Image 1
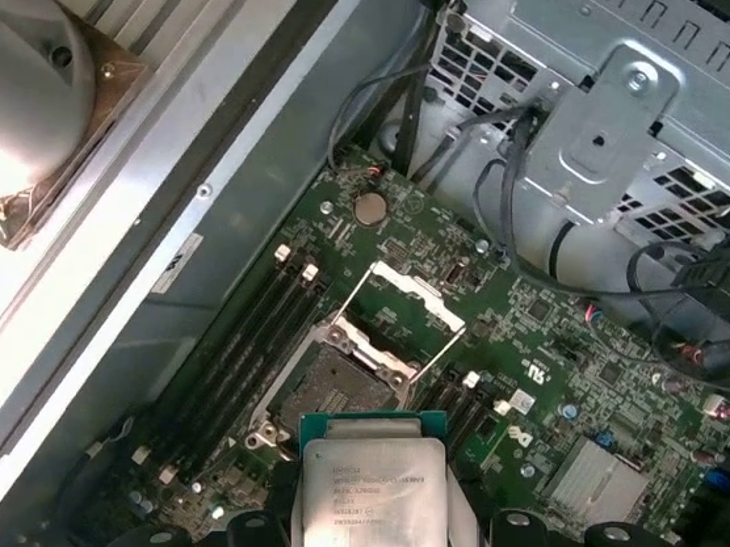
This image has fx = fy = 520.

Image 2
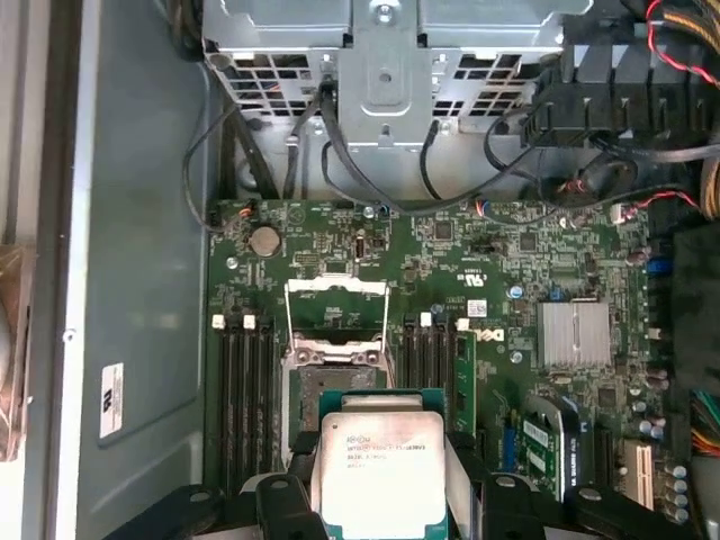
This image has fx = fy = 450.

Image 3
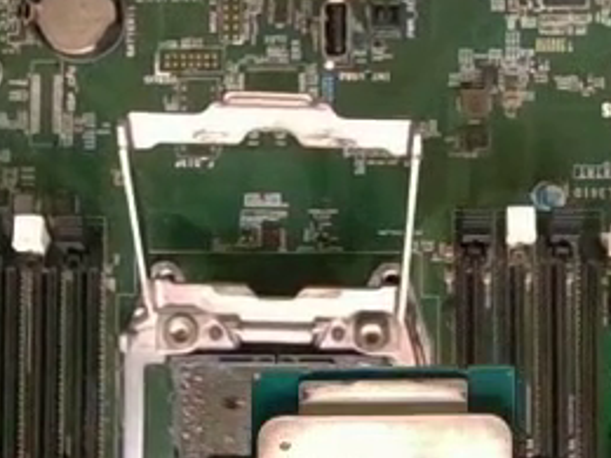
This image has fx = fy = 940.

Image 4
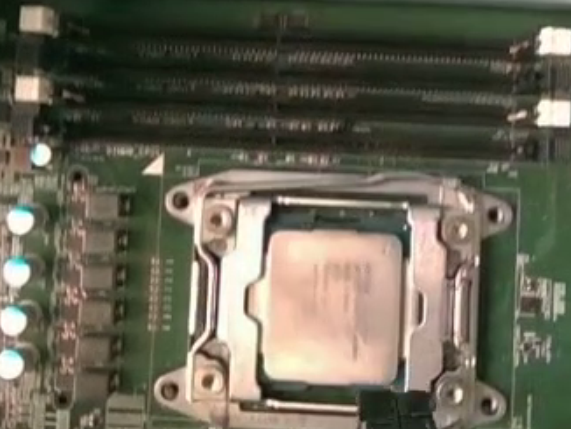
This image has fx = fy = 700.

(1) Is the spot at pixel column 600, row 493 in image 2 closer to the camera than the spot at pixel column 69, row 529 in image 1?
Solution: Yes
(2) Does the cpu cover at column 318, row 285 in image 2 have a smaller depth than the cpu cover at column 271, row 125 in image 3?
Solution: No
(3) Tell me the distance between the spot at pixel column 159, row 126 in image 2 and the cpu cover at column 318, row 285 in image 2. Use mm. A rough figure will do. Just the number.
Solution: 136
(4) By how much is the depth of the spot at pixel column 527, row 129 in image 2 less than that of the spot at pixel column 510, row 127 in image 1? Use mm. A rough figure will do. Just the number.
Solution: 74
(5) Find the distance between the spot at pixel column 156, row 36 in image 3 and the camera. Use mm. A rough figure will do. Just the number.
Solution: 234
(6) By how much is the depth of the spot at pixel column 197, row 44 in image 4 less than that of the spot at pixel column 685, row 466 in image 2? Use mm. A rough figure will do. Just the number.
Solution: 76
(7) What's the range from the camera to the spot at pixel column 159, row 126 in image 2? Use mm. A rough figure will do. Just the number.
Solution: 241
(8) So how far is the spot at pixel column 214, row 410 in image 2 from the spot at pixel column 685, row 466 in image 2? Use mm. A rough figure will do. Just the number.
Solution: 312
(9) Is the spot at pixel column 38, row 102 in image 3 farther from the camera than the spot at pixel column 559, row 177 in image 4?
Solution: Yes
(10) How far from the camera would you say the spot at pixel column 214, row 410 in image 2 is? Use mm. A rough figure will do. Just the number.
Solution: 302
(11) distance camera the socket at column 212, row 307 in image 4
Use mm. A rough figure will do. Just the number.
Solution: 206
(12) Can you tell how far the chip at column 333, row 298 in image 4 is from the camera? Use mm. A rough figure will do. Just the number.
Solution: 200
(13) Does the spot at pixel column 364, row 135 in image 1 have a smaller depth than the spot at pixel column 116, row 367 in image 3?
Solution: No
